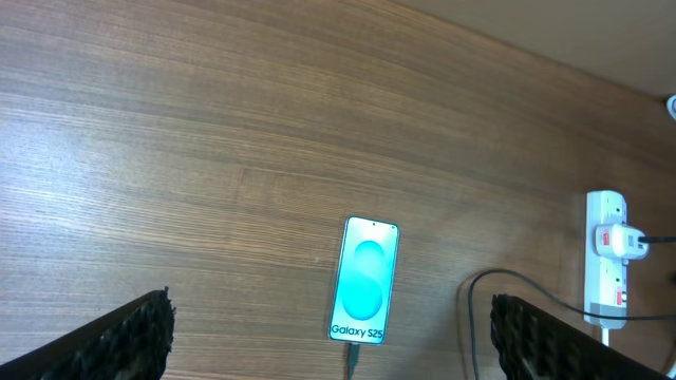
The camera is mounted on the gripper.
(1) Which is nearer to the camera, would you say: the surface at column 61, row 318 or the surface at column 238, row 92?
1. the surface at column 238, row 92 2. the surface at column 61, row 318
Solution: 2. the surface at column 61, row 318
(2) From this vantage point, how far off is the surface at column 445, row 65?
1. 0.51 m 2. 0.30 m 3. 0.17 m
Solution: 1. 0.51 m
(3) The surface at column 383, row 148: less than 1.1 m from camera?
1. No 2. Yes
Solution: 2. Yes
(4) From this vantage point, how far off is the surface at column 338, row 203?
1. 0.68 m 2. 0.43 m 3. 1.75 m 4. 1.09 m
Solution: 2. 0.43 m
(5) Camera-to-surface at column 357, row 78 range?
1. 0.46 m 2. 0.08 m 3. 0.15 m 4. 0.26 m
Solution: 1. 0.46 m
